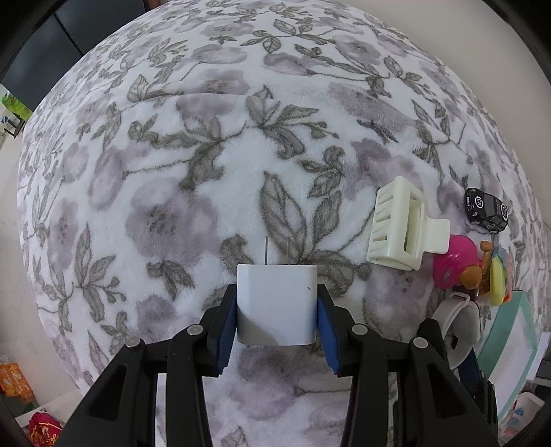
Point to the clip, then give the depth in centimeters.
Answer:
[396,227], 10.2 centimeters

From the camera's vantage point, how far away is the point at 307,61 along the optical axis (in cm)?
15.5

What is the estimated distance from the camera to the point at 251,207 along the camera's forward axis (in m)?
0.13

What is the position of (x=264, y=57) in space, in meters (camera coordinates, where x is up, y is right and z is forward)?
(0.179, -0.010, 0.155)

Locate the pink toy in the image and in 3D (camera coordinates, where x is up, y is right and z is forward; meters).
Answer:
(451, 261), at (-0.017, 0.116, 0.102)

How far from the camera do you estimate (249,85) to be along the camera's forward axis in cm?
14.5

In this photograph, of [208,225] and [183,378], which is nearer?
[183,378]

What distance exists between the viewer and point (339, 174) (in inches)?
5.36

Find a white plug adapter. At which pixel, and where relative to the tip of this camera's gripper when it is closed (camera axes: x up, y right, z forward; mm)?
[276, 303], offset (2, 1, -30)

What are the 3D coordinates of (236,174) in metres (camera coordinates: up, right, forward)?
(0.041, -0.025, 0.134)

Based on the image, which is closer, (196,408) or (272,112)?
(196,408)

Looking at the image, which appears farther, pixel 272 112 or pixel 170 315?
pixel 272 112

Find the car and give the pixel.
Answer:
(486, 210)

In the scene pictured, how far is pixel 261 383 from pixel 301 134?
174 mm

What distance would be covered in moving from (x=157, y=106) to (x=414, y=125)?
23.1cm

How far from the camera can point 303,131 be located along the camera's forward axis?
0.456ft

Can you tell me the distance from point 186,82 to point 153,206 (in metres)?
0.13

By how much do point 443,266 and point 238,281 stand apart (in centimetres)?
13.2

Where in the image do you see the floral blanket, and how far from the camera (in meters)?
(172, 172), 0.133 meters

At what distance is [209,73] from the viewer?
0.488ft

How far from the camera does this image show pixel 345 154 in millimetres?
138

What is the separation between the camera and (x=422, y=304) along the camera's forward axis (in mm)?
124
